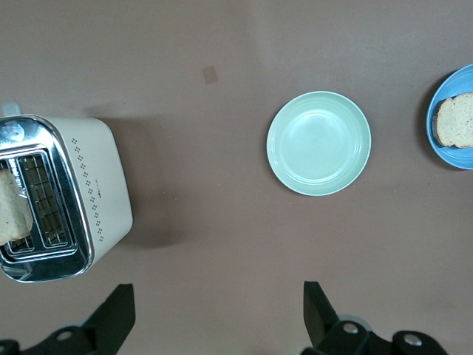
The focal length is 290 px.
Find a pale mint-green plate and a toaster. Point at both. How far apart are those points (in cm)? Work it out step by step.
Pale mint-green plate: pixel (319, 136), depth ~ 56.4 cm
Toaster: pixel (63, 160), depth ~ 40.3 cm
Offset across the image ~ 41.2 cm
Depth offset = 56.4 - 40.3 = 16.1 cm
Distance = sqrt(offset across the image**2 + depth offset**2) = sqrt(41.2**2 + 16.1**2) = 44.2 cm
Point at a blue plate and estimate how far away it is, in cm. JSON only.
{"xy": [459, 83], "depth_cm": 53.7}
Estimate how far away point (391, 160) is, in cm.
57.5
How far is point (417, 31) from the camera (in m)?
0.53
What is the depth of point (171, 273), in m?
0.63
